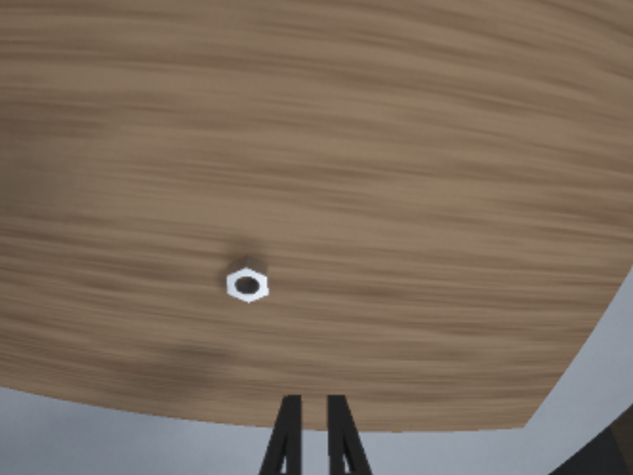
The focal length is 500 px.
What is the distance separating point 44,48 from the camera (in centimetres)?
11.6

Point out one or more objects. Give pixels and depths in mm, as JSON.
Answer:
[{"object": "nut", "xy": [248, 287], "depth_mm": 165}]

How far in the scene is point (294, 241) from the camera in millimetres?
158

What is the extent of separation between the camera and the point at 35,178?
0.14m

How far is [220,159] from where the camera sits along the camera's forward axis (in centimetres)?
13.9

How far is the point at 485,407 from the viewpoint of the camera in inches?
8.73

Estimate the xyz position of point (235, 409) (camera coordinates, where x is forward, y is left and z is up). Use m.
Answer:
(0.213, 0.036, -0.076)

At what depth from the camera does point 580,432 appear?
0.824 feet

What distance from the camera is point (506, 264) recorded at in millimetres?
167

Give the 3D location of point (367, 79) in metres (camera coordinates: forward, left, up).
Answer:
(0.127, -0.013, 0.041)

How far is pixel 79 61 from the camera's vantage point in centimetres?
11.9
